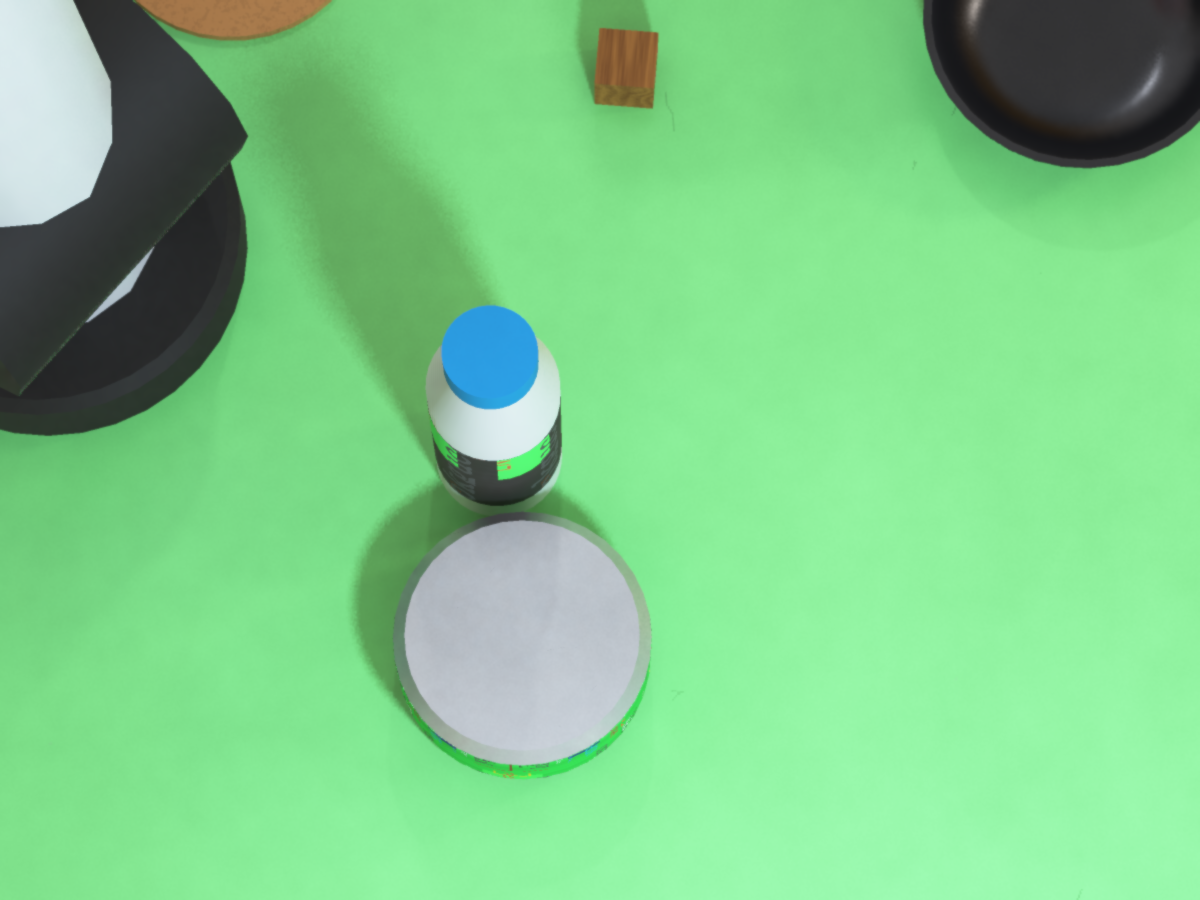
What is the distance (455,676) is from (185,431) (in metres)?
0.136

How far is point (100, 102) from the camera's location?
118.0 centimetres

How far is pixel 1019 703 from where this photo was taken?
1.288m

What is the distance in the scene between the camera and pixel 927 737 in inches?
50.61

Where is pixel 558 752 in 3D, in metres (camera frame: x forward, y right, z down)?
(1.250, -0.013, 0.098)

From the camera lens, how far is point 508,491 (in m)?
1.273

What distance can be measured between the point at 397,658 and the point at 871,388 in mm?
191

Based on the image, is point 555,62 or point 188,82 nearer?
point 188,82

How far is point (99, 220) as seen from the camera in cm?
120.5

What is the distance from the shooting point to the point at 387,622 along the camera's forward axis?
4.249 ft

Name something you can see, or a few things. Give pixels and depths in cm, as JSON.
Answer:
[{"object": "block", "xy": [626, 68], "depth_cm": 132.5}]

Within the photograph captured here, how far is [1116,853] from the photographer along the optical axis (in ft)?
4.185

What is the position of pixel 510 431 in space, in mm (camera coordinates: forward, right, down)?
(1213, -28, -6)

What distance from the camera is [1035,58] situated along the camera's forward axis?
134.3cm

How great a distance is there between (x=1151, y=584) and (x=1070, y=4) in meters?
0.209

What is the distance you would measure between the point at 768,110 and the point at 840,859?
26.4 centimetres
